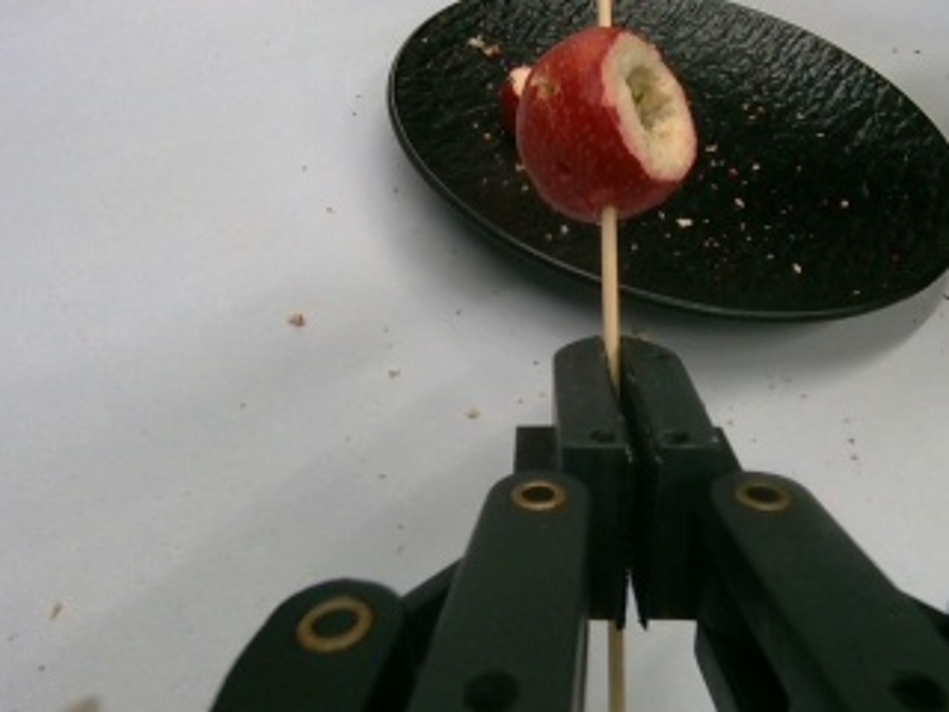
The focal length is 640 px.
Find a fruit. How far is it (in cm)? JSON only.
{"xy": [606, 132], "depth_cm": 8.3}
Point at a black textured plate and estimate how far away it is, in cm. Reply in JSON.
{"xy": [811, 223], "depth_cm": 21.7}
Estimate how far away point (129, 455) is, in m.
0.146
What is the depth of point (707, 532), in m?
0.067
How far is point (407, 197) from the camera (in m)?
0.216
